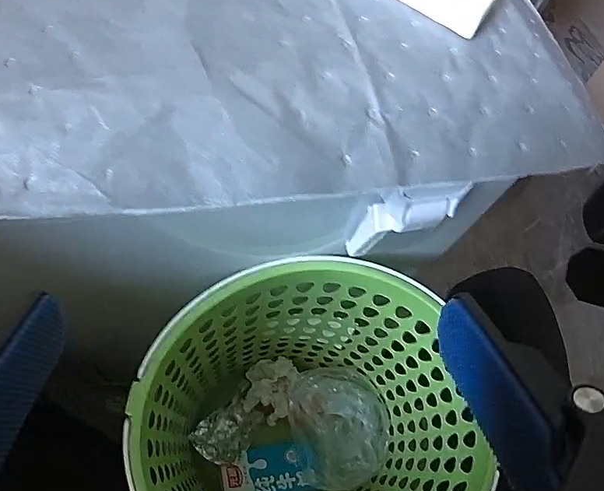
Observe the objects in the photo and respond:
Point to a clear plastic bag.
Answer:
[341, 414]

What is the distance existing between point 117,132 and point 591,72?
69.50 inches

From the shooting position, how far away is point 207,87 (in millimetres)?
199

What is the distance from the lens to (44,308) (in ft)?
0.32

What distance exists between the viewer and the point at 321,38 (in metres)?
0.23

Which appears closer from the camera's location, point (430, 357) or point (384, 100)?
point (384, 100)

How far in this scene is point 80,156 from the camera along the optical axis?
0.18 meters

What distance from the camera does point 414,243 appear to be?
373mm

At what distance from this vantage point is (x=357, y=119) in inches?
8.36

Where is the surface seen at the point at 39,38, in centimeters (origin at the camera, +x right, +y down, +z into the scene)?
(-12.8, -9.8, 19.3)

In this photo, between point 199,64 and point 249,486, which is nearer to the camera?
point 199,64

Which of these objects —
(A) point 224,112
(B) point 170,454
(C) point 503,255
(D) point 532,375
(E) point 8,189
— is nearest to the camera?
(D) point 532,375

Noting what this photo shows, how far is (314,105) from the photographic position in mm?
209

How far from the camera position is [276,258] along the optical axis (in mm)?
347

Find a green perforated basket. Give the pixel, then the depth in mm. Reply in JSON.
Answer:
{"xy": [415, 328], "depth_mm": 382}

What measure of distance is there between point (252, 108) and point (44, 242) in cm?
15.3

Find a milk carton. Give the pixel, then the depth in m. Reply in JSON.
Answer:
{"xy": [279, 480], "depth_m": 0.477}

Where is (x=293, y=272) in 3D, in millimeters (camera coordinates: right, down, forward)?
(-6, 20, 350)

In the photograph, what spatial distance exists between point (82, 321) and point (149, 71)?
0.914 feet

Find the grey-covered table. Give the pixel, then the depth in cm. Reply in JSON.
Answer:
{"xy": [142, 87], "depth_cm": 19.3}

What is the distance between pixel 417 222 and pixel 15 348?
0.800ft
